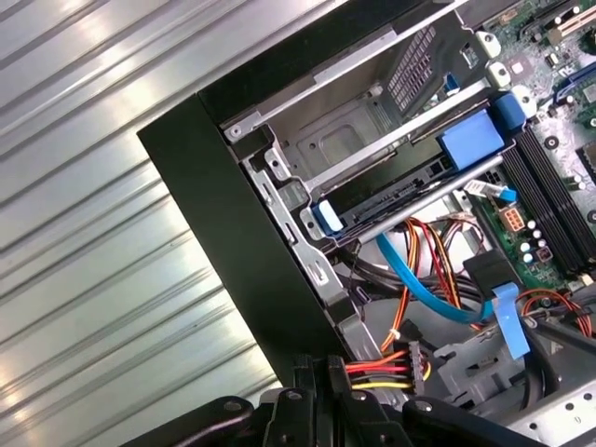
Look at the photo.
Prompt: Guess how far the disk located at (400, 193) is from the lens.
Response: 192 mm

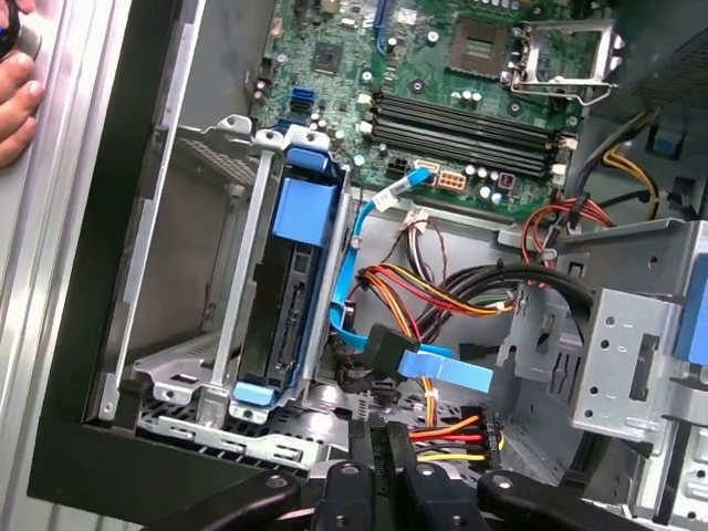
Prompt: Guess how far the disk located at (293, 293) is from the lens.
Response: 197 mm

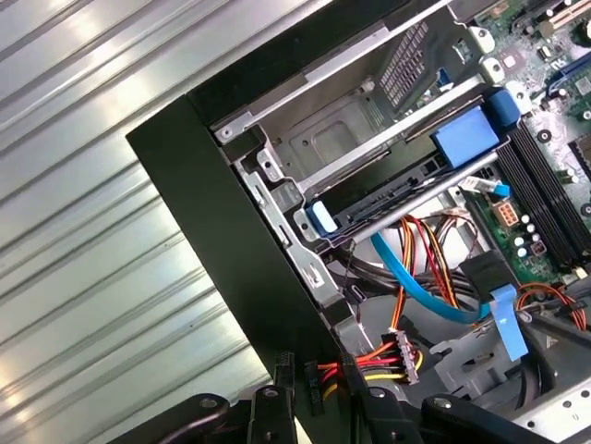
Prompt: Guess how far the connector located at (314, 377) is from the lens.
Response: 164 mm

